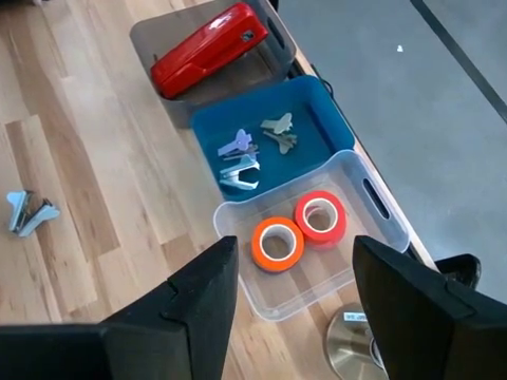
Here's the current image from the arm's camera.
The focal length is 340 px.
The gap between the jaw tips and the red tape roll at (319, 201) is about 31.6 cm.
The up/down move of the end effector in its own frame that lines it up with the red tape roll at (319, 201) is 10.6 cm down.
